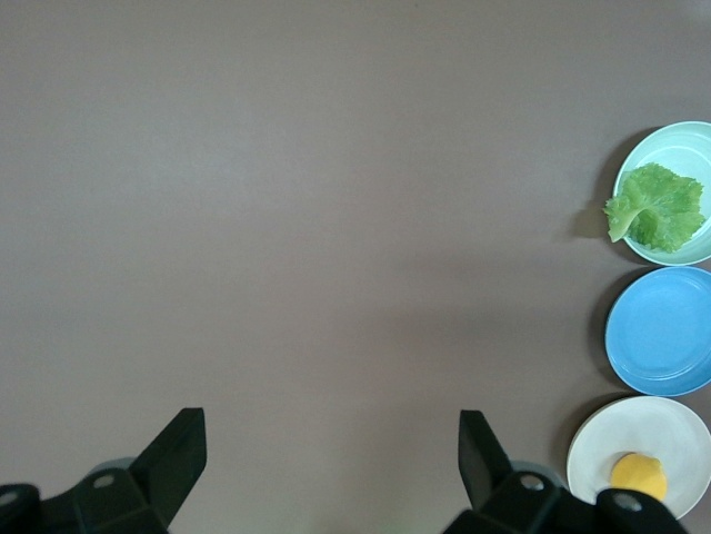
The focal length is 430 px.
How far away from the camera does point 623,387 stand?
26.22 inches

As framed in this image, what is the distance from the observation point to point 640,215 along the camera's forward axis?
60.6cm

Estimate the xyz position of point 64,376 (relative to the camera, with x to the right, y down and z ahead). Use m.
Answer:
(-0.447, 0.159, 0.649)

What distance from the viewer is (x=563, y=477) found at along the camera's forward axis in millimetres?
687

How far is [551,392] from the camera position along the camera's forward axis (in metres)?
0.665

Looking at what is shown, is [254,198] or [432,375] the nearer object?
[254,198]

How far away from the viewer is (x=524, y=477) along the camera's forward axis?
0.107 meters

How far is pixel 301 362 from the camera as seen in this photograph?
2.135 ft

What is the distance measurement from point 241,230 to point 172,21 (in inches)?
11.58

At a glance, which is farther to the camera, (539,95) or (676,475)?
(676,475)

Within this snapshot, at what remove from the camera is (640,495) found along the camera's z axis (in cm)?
9.6

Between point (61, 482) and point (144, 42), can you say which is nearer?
point (144, 42)

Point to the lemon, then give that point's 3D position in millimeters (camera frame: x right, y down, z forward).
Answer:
(639,477), at (421, 309, 641)

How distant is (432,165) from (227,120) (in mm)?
294

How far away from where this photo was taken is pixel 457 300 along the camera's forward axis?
2.098ft

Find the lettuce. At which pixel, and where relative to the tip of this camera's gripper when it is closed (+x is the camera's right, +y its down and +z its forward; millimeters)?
(658,205), offset (431, -156, 436)

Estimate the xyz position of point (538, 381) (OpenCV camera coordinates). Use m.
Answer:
(0.277, 0.168, 0.662)

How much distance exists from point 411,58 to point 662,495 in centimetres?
74.3

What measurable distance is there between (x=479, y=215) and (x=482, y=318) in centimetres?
15.4
